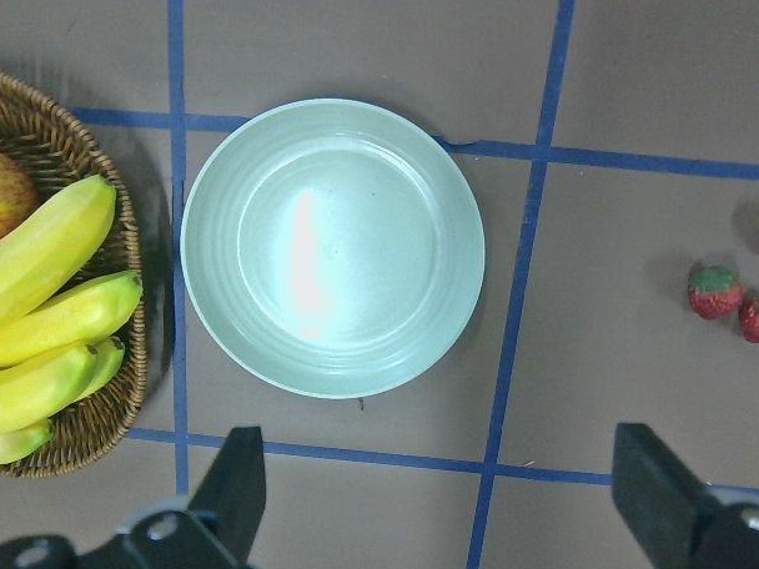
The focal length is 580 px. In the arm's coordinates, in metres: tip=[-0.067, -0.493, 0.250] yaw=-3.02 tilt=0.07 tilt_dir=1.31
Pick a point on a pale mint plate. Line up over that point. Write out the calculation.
Pale mint plate: at (333, 247)
Where the gripper would land: (429, 257)
Gap right in the picture: about -0.065 m
Gap up in the picture: about 0.007 m
Picture right, in the arm's axes = (cos(yaw), sin(yaw)) = (cos(-3.02), sin(-3.02)) = (-0.993, -0.121)
Picture up, in the arm's axes = (-sin(yaw), cos(yaw)) = (0.121, -0.993)
Move = gap right * picture right + gap up * picture up = -0.065 * (-0.993, -0.121) + 0.007 * (0.121, -0.993) = (0.065, 0.001) m
New position = tip + move = (-0.067, -0.493) + (0.065, 0.001) = (-0.002, -0.492) m
Length of the move = sqrt(0.065^2 + 0.001^2) = 0.065 m
Lined up to begin with (within 0.02 m)? 0.065 >= 0.02, so no
